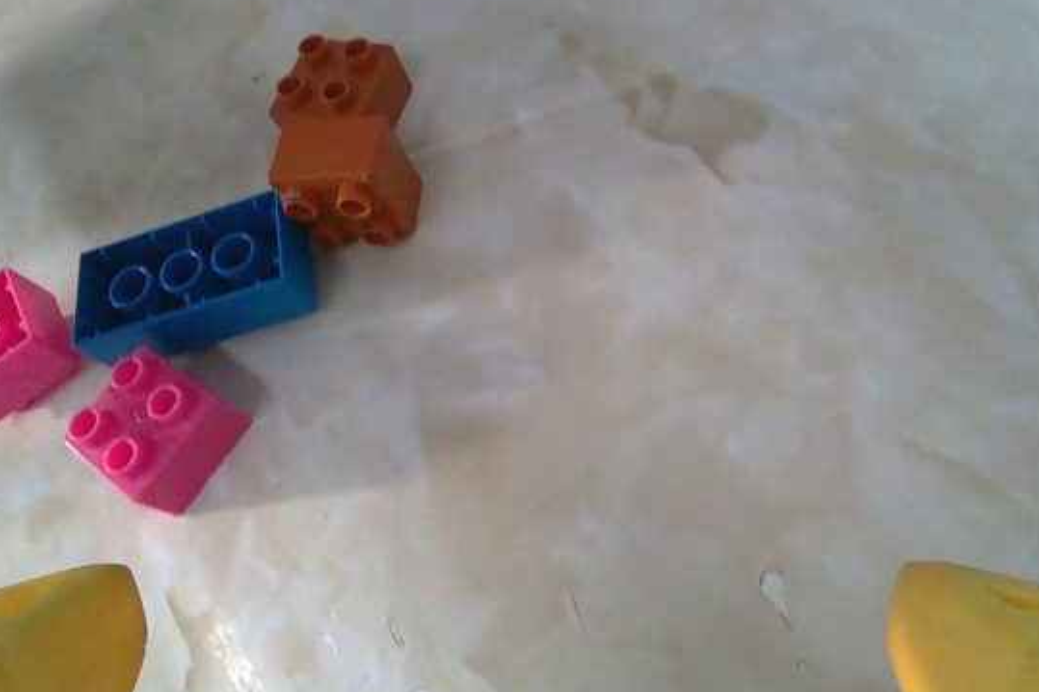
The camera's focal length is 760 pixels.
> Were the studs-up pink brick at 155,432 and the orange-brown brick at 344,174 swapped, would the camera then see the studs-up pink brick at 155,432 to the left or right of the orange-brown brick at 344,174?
right
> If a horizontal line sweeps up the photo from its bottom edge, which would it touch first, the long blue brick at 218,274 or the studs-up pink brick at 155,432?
the studs-up pink brick
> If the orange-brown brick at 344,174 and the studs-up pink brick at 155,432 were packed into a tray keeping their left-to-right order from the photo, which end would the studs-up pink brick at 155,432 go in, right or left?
left
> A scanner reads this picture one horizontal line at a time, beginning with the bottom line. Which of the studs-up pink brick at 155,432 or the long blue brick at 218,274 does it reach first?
the studs-up pink brick
